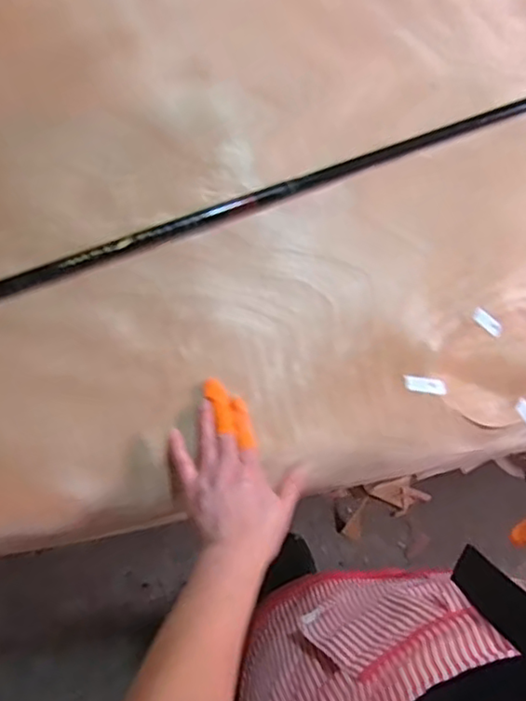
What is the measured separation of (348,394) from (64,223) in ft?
1.10

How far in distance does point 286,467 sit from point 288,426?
0.127 ft

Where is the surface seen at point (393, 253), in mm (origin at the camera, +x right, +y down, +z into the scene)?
(132, -100, 648)

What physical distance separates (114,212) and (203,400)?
218mm

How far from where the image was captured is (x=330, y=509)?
4.283 ft

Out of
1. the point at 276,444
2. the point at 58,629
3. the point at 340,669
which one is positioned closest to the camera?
the point at 340,669

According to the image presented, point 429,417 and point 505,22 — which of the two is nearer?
point 429,417

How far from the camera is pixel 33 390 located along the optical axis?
1.919 ft

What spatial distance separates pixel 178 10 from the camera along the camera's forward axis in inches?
28.19

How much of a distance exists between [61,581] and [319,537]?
0.54 metres

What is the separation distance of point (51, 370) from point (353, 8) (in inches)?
20.96

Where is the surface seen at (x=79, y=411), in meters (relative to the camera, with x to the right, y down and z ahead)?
(-0.176, 0.058, 0.587)

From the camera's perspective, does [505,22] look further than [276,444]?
Yes

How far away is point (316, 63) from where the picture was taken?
699mm

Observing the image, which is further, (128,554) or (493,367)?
(128,554)

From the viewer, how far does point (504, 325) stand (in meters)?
0.64

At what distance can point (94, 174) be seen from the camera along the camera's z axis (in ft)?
2.10

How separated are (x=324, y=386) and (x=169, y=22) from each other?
0.46 metres

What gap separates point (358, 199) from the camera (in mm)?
650

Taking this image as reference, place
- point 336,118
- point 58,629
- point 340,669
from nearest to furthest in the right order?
point 340,669, point 336,118, point 58,629

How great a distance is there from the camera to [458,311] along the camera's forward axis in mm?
644

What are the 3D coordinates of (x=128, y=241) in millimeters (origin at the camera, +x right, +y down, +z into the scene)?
(-136, -109, 611)

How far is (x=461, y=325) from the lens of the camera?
2.108ft
